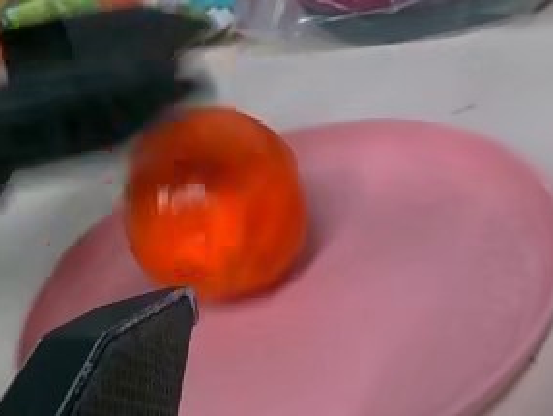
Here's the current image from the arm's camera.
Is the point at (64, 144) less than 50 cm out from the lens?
Yes.
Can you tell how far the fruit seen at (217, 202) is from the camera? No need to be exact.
Roughly 26 cm.
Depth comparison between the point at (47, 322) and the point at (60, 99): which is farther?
The point at (47, 322).
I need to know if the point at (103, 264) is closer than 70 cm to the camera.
Yes.
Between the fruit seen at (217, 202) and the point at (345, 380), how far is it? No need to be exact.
Roughly 8 cm.
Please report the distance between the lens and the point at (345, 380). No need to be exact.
Roughly 24 cm.
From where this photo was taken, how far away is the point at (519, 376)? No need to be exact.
Roughly 22 cm.
